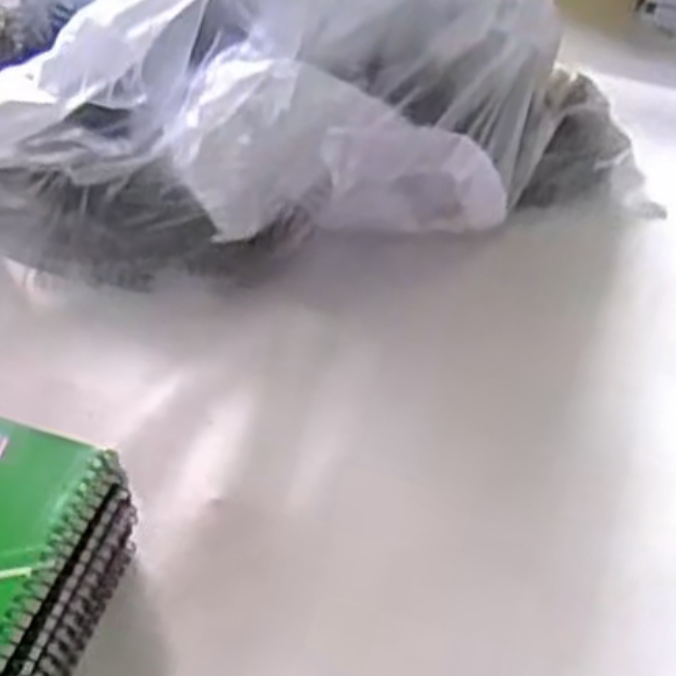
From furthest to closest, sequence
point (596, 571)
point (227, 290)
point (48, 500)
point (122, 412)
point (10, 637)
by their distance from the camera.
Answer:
point (227, 290) > point (122, 412) > point (596, 571) > point (48, 500) > point (10, 637)

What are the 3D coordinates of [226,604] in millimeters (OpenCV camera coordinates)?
(-45, 106, 477)

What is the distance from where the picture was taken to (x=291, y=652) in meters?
0.466

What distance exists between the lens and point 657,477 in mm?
514

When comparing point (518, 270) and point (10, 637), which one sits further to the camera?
point (518, 270)

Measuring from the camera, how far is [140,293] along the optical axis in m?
0.602

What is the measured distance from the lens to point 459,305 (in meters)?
0.585

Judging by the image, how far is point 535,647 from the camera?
0.469 meters

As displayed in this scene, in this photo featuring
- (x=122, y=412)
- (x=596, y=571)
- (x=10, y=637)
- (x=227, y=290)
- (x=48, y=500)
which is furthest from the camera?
(x=227, y=290)

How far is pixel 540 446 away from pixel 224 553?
14.3cm

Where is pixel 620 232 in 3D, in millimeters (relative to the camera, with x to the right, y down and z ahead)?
(143, -55, 645)

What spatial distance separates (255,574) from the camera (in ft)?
1.605

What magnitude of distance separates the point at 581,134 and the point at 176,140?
229 millimetres

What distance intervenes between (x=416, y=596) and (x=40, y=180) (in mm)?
280

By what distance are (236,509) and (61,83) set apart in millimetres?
195

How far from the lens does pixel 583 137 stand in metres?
0.669

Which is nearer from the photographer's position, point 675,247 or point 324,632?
point 324,632

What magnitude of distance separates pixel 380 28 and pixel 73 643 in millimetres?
365

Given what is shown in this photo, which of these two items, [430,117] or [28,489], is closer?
[28,489]

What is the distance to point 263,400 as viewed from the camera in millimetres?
551

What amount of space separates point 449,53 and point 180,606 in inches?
12.20

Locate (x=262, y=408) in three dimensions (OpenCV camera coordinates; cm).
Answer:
(-3.5, 3.2, 54.7)

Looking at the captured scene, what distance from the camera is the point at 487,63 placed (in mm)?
613
